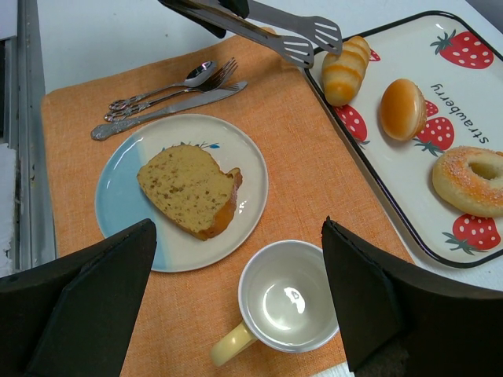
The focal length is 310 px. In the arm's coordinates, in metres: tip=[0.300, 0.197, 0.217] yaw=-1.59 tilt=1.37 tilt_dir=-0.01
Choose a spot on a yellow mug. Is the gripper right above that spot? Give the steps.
Yellow mug: pixel (287, 309)
Spot straight below the gripper: (247, 273)
Offset right in the picture ≈ 0.036 m
Offset up in the picture ≈ -0.015 m
Picture right, in the arm's axes = (cos(yaw), sin(yaw)) = (cos(-1.59), sin(-1.59)) = (-0.019, -1.000)
Picture up, in the arm's axes = (-sin(yaw), cos(yaw)) = (1.000, -0.019)
Move = offset right * picture right + offset up * picture up = 0.036 * (-0.019, -1.000) + (-0.015) * (1.000, -0.019) = (-0.016, -0.036) m
Goal = tip + move = (0.300, 0.197) + (-0.016, -0.036) = (0.284, 0.161) m
Length of the move = sqrt((-0.016)^2 + (-0.036)^2) = 0.039 m
Lined up (within 0.02 m)? 0.039 >= 0.02, so no
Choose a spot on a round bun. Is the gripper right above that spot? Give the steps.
Round bun: pixel (402, 109)
Spot straight below the gripper: (247, 273)
Offset right in the picture ≈ 0.185 m
Offset up in the picture ≈ 0.211 m
Picture right, in the arm's axes = (cos(yaw), sin(yaw)) = (cos(-1.59), sin(-1.59)) = (-0.019, -1.000)
Picture up, in the arm's axes = (-sin(yaw), cos(yaw)) = (1.000, -0.019)
Move = offset right * picture right + offset up * picture up = 0.185 * (-0.019, -1.000) + 0.211 * (1.000, -0.019) = (0.207, -0.189) m
Goal = tip + move = (0.300, 0.197) + (0.207, -0.189) = (0.507, 0.008) m
Length of the move = sqrt(0.207^2 + (-0.189)^2) = 0.280 m
Lined up (within 0.02 m)? 0.280 >= 0.02, so no
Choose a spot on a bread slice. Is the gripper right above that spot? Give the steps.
Bread slice: pixel (184, 182)
Spot straight below the gripper: (247, 273)
Offset right in the picture ≈ -0.076 m
Offset up in the picture ≈ 0.119 m
Picture right, in the arm's axes = (cos(yaw), sin(yaw)) = (cos(-1.59), sin(-1.59)) = (-0.019, -1.000)
Picture up, in the arm's axes = (-sin(yaw), cos(yaw)) = (1.000, -0.019)
Move = offset right * picture right + offset up * picture up = -0.076 * (-0.019, -1.000) + 0.119 * (1.000, -0.019) = (0.120, 0.074) m
Goal = tip + move = (0.300, 0.197) + (0.120, 0.074) = (0.420, 0.271) m
Length of the move = sqrt(0.120^2 + 0.074^2) = 0.141 m
Lined up (within 0.02 m)? 0.141 >= 0.02, so no
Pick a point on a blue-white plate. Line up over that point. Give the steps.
Blue-white plate: pixel (121, 203)
Spot straight below the gripper: (247, 273)
Offset right in the picture ≈ -0.158 m
Offset up in the picture ≈ 0.105 m
Picture right, in the arm's axes = (cos(yaw), sin(yaw)) = (cos(-1.59), sin(-1.59)) = (-0.019, -1.000)
Picture up, in the arm's axes = (-sin(yaw), cos(yaw)) = (1.000, -0.019)
Move = offset right * picture right + offset up * picture up = -0.158 * (-0.019, -1.000) + 0.105 * (1.000, -0.019) = (0.108, 0.156) m
Goal = tip + move = (0.300, 0.197) + (0.108, 0.156) = (0.408, 0.353) m
Length of the move = sqrt(0.108^2 + 0.156^2) = 0.190 m
Already lined up (within 0.02 m)? 0.190 >= 0.02, so no
